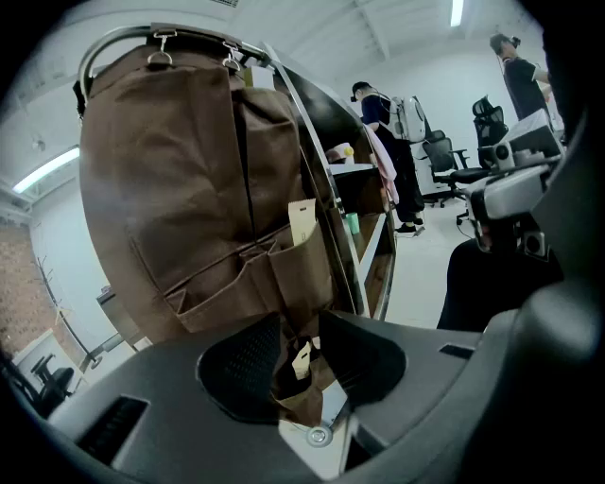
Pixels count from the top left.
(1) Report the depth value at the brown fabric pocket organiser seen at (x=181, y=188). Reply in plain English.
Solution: Measured from the camera, the brown fabric pocket organiser seen at (x=181, y=188) is 9.3 cm away.
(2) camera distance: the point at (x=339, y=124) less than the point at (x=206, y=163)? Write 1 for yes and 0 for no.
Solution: 0
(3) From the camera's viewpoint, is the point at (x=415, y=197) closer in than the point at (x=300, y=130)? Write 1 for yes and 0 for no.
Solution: 0
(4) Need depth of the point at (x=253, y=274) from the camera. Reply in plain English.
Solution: The camera is separated from the point at (x=253, y=274) by 15.0 cm.
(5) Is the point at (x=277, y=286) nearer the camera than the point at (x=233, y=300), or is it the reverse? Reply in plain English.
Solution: Out of the point at (x=277, y=286) and the point at (x=233, y=300), closest to the camera is the point at (x=233, y=300).
